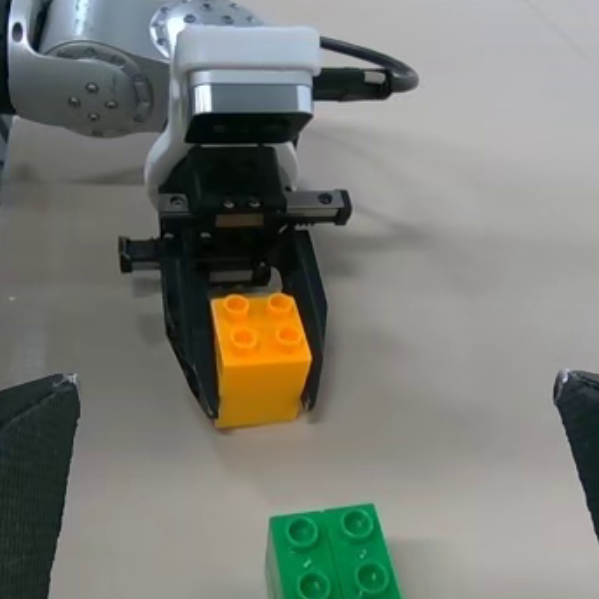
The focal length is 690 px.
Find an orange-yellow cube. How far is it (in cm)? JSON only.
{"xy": [264, 358], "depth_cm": 23.1}
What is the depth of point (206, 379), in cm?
24.5
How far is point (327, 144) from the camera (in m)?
0.384
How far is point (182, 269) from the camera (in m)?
0.265
